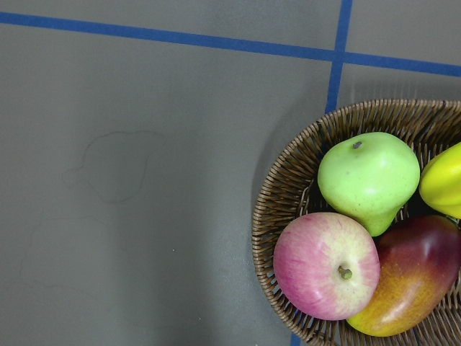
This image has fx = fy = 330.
- Which side of the image centre has room free of the basket at pixel 426,124, right or left?
- Left
- Scanning upward from the bottom edge of the image, which of the red apple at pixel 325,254 or the green pear do you hit first?
- The red apple
- If the image were rotated 180 degrees, which side would the basket at pixel 426,124 be on, left or right?
- Left
- To push the green pear off the nearer of the photo's left and right edges, which side of it do I poke, left or right?
- Left
- If the robot collected items in top-down order as shown in the photo, which of the red apple or the green pear would be collected later?
- The red apple
